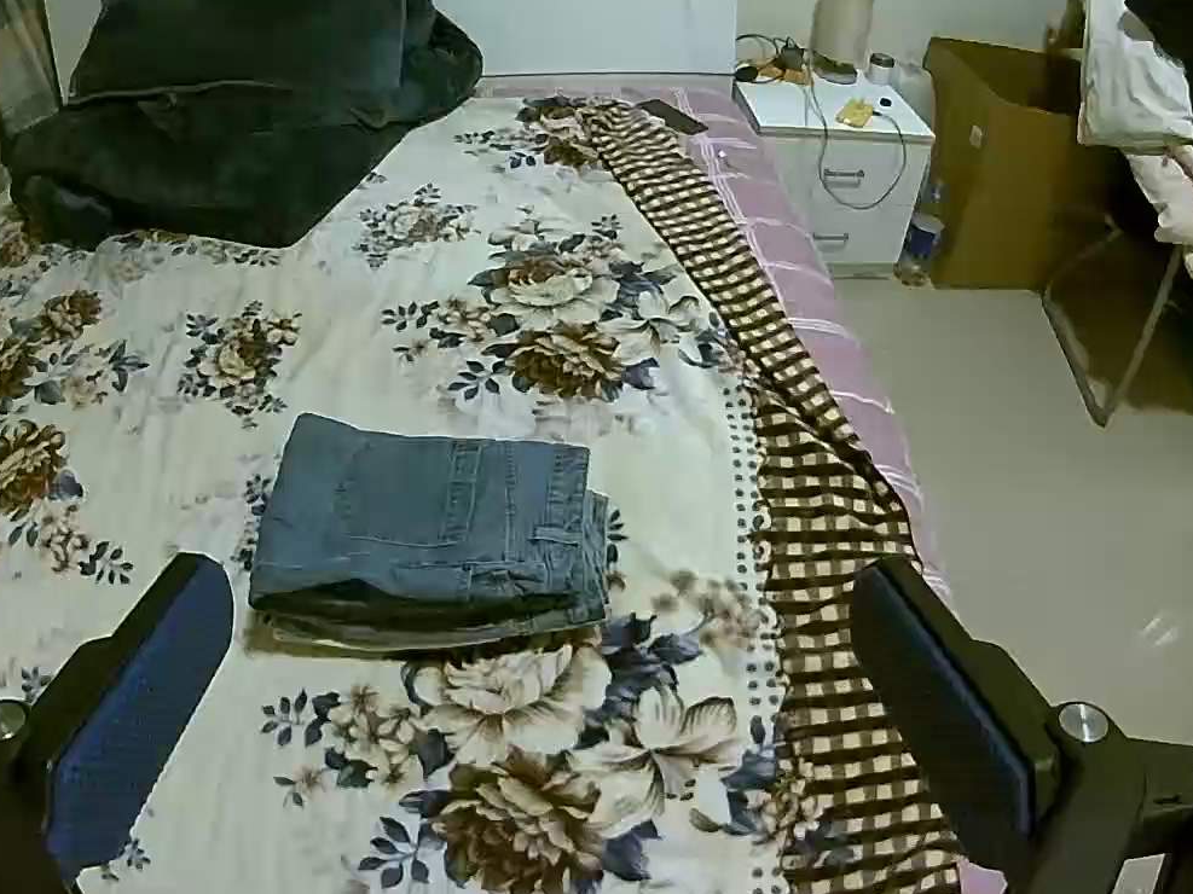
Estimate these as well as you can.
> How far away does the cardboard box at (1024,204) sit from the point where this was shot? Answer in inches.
Approximately 61.4 inches.
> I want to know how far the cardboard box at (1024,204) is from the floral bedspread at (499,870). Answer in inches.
About 71.7 inches.
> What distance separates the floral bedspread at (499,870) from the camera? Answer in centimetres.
The floral bedspread at (499,870) sits about 51.3 centimetres away.
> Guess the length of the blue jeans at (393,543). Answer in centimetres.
I'd put the blue jeans at (393,543) at 32.4 centimetres.
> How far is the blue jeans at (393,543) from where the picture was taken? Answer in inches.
25.2 inches or so.
